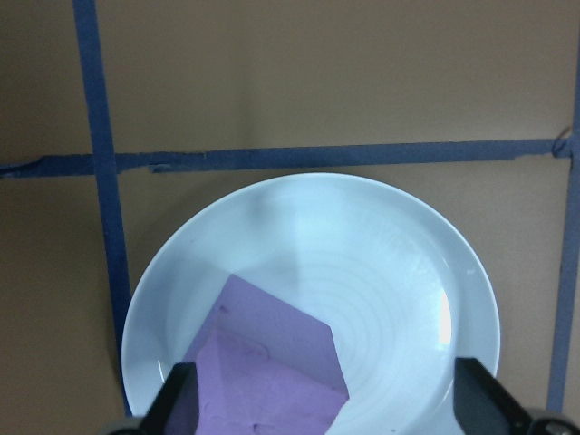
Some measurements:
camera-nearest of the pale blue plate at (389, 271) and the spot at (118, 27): spot at (118, 27)
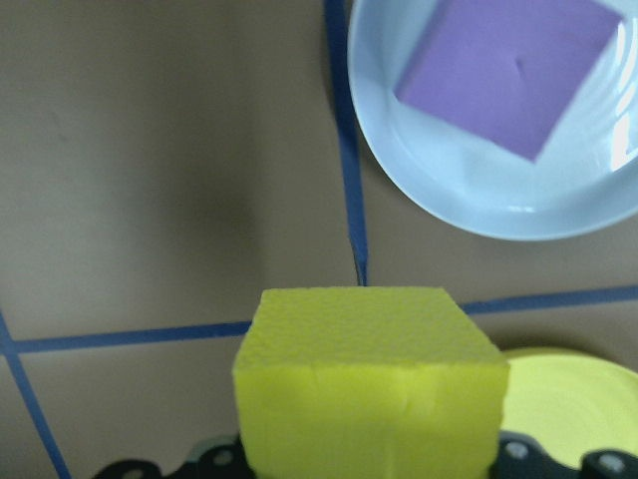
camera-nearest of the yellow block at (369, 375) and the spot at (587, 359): yellow block at (369, 375)
